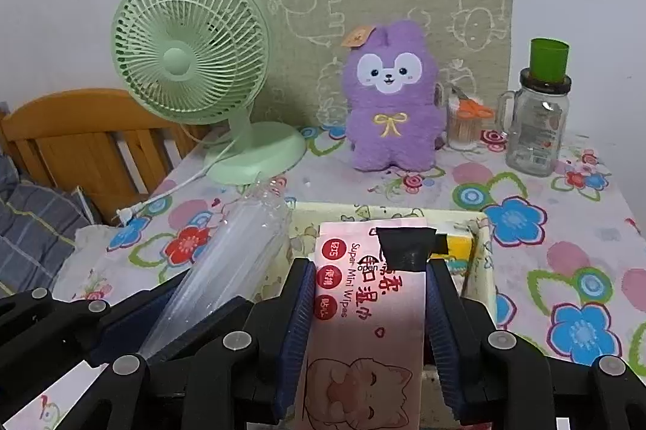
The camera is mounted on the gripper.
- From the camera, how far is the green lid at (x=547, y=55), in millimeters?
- It's about 408 millimeters away.
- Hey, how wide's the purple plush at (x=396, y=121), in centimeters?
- Probably around 11.9 centimeters.
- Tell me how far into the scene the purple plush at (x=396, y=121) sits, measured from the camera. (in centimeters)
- That's 49.7 centimeters.
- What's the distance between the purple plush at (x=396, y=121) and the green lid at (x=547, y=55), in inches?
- Somewhere around 8.6 inches.
